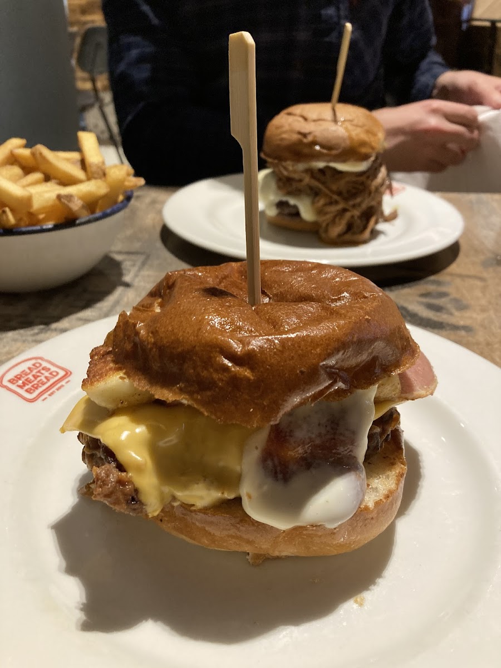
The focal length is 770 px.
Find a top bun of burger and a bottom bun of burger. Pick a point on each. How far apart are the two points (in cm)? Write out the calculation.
Top bun of burger: pixel (253, 340), depth ≈ 23.5 cm
Bottom bun of burger: pixel (258, 533), depth ≈ 25.1 cm
Gap in the image plane ≈ 6.3 cm
Depth gap = 25.1 − 23.5 = 1.6 cm
Straight-line distance = √(gap in the image plane² + depth gap²) = √(6.3² + 1.6²) = 6.5 cm
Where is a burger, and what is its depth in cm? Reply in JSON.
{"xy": [254, 410], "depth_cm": 23.4}
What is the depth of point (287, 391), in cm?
23.4
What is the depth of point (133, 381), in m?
0.25
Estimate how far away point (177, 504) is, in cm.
25.3
